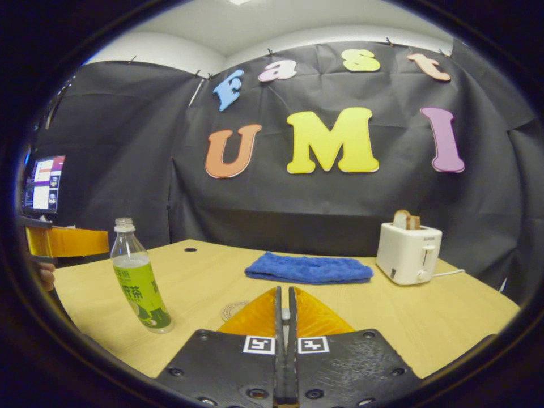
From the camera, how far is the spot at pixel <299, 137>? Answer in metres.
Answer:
0.720 m
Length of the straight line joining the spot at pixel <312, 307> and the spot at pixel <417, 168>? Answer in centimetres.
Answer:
67.3 cm
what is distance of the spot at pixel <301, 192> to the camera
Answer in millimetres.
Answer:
693 mm
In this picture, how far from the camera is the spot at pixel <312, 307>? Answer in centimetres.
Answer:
10.0 cm
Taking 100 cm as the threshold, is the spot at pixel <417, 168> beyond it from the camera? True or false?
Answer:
false
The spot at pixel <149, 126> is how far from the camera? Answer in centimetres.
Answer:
84.5 cm
